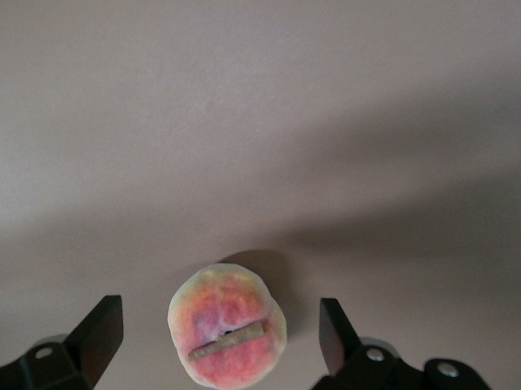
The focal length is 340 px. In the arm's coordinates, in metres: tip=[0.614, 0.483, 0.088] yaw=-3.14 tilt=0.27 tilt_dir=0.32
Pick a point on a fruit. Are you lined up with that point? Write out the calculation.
Fruit: pixel (224, 307)
Where the gripper would land: (260, 240)
Gap right in the image: about -0.009 m
Gap up in the image: about -0.020 m
Image right, in the arm's axes = (cos(yaw), sin(yaw)) = (cos(-3.14), sin(-3.14)) = (-1.000, -0.002)
Image up, in the arm's axes = (-sin(yaw), cos(yaw)) = (0.002, -1.000)
Move = gap right * image right + gap up * image up = -0.009 * (-1.000, -0.002) + (-0.020) * (0.002, -1.000) = (0.009, 0.020) m
Target = tip + move = (0.614, 0.483) + (0.009, 0.020) = (0.623, 0.503) m
Distance to move = sqrt(0.009^2 + 0.020^2) = 0.022 m
Lined up (within 0.02 m)? 0.022 >= 0.02, so no
